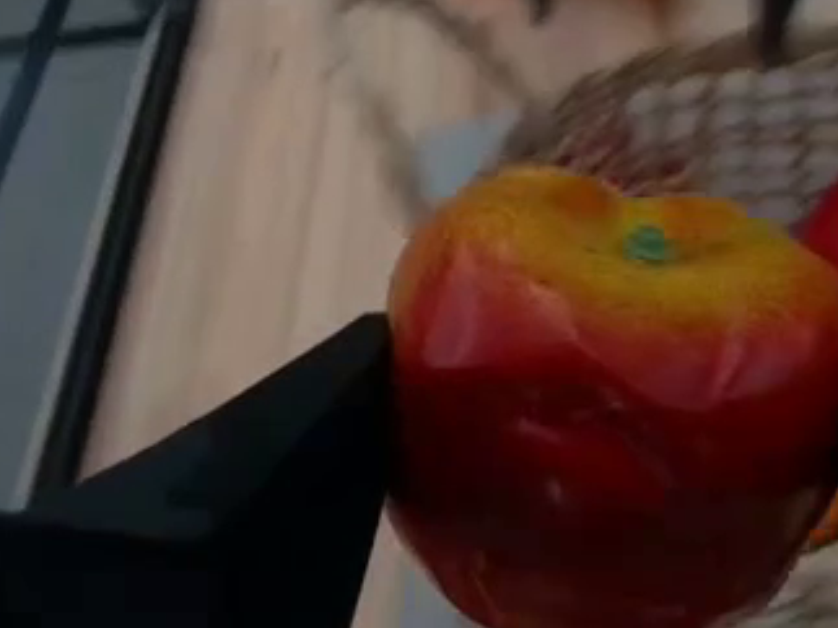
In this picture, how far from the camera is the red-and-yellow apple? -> 8.2 centimetres.
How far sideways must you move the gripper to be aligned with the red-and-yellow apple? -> Around 0.3 centimetres left.
